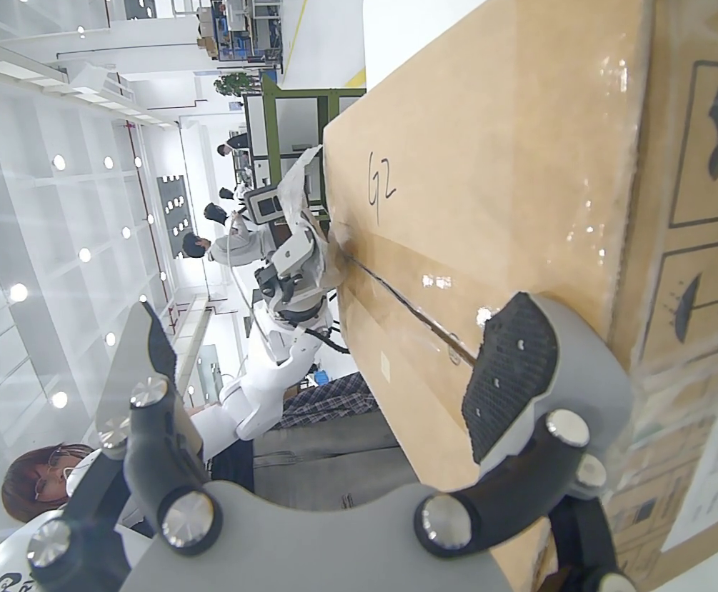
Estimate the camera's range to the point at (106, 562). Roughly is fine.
That's 6 centimeters.
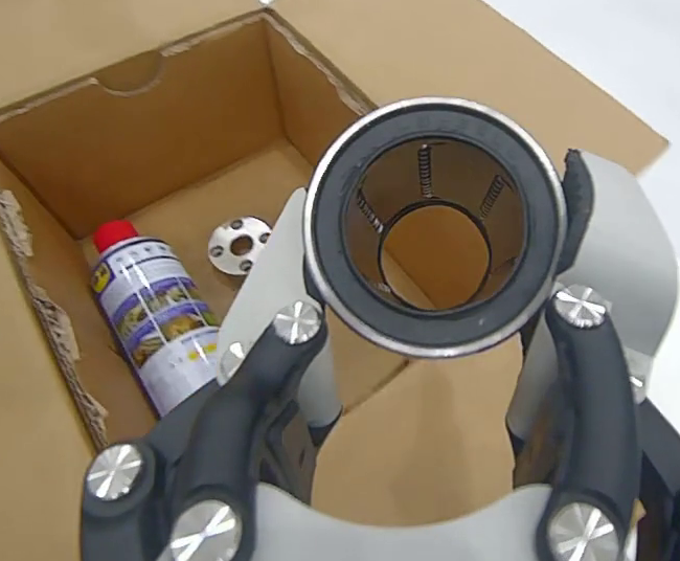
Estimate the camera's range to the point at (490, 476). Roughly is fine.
That's 24 centimeters.
